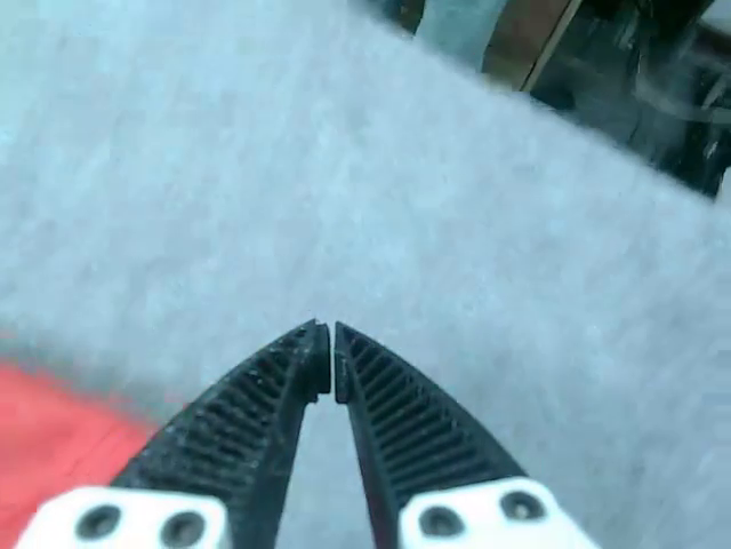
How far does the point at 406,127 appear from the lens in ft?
0.832

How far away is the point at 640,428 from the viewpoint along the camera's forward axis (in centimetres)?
21.0

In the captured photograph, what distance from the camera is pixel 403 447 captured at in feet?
0.303

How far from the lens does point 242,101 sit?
0.249 meters

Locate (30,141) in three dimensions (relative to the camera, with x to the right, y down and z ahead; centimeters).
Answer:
(-14.5, -5.6, 23.0)

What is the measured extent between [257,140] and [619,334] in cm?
18.3

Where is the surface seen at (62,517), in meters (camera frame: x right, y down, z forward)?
(-0.041, 0.035, 0.072)

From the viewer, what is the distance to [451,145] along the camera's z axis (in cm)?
25.2

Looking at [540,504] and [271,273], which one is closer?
[540,504]

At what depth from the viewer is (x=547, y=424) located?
0.207 m

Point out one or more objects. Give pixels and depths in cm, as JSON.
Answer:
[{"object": "red shirt", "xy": [57, 435], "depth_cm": 18.3}]

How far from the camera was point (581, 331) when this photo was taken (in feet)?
0.732

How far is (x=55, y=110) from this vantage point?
237 millimetres

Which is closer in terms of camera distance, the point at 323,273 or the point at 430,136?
the point at 323,273

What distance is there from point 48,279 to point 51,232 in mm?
21

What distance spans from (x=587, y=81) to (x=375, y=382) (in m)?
1.454

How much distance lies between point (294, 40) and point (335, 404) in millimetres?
184

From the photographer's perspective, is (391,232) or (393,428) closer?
(393,428)
